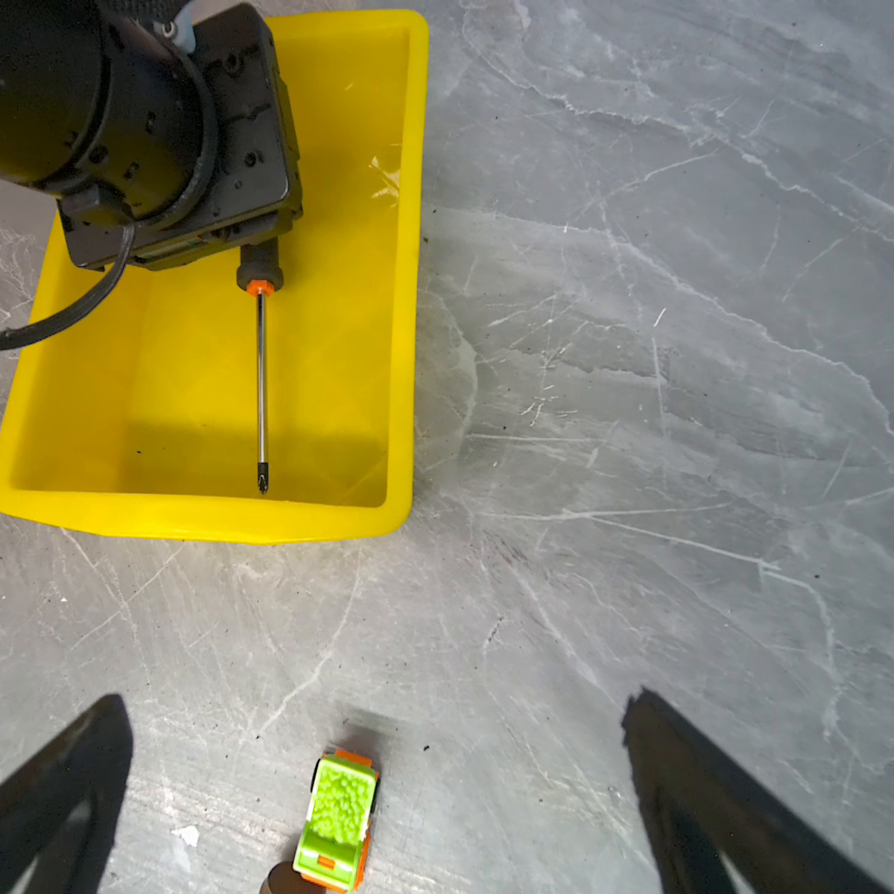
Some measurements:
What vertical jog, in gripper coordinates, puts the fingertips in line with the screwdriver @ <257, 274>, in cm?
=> up by 4.5 cm
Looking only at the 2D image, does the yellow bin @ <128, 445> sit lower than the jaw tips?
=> no
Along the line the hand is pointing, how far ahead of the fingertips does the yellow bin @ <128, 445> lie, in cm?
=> 19.0 cm
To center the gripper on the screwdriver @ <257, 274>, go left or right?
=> left
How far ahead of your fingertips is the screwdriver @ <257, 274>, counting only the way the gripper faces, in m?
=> 0.196 m
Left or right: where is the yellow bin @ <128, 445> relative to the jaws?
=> left
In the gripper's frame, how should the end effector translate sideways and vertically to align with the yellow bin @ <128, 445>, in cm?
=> left by 14.5 cm and down by 4.1 cm
